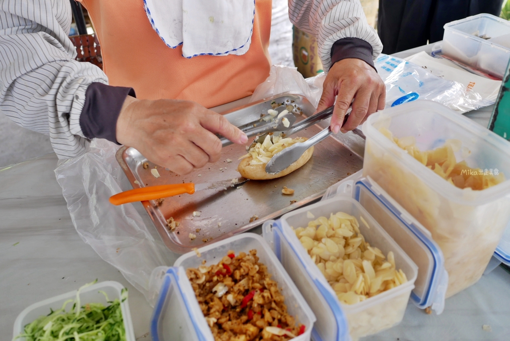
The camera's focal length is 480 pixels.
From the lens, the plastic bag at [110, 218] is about 62 cm away.
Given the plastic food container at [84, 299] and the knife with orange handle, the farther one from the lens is the knife with orange handle.
